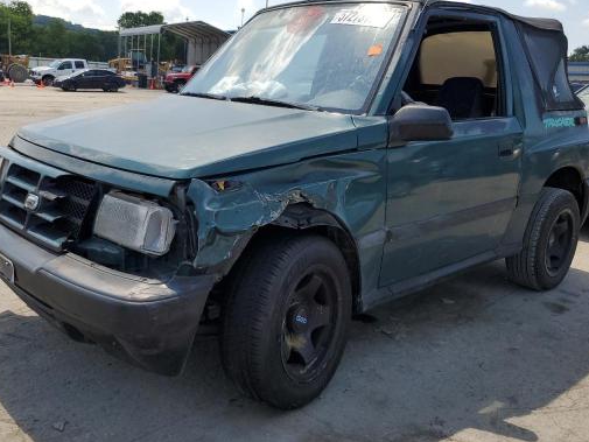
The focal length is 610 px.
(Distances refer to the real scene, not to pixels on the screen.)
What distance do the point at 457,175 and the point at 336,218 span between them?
1.03m

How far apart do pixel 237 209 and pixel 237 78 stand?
5.23ft

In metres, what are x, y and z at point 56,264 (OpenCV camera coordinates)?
(-0.99, 0.18, 2.55)

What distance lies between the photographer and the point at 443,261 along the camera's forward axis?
147 inches

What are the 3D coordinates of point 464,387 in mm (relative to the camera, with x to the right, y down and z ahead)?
(901, 881, 3281)

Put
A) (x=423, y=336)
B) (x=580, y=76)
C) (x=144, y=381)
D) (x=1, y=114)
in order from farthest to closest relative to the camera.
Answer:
(x=580, y=76)
(x=1, y=114)
(x=423, y=336)
(x=144, y=381)

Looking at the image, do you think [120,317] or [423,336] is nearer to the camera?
[120,317]

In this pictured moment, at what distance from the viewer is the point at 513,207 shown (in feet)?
13.7

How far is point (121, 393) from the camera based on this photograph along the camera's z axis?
9.83ft

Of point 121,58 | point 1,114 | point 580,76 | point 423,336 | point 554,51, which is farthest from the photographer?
point 121,58

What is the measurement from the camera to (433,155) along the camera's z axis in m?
3.35

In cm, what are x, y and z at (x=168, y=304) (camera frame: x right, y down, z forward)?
(-47, 31, 228)

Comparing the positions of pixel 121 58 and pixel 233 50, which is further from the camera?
pixel 121 58

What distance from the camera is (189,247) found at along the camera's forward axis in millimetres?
2392

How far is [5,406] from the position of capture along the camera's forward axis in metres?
2.81

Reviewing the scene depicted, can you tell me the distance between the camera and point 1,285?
414 cm

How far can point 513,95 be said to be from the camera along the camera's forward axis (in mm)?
4121

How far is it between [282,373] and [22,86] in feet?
121

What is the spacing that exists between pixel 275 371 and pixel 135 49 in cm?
5648

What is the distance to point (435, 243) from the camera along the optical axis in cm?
357

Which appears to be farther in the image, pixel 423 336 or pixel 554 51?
pixel 554 51

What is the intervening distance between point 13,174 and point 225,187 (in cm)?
130

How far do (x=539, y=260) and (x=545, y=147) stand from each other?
2.86ft
